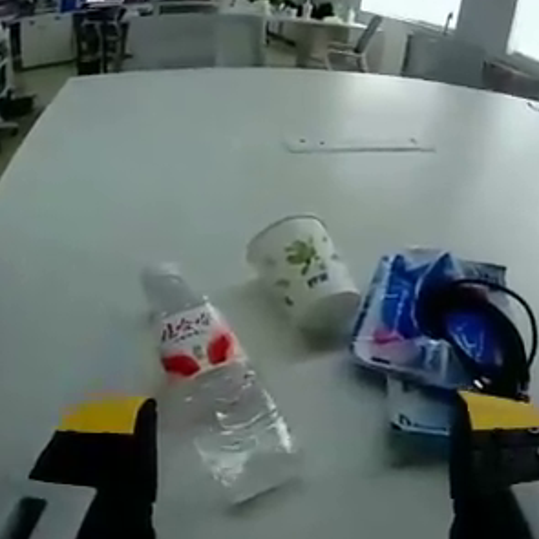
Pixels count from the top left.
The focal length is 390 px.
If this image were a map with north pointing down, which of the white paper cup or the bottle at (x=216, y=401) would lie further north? the bottle
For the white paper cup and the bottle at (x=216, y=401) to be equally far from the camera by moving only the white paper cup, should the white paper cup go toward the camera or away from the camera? toward the camera
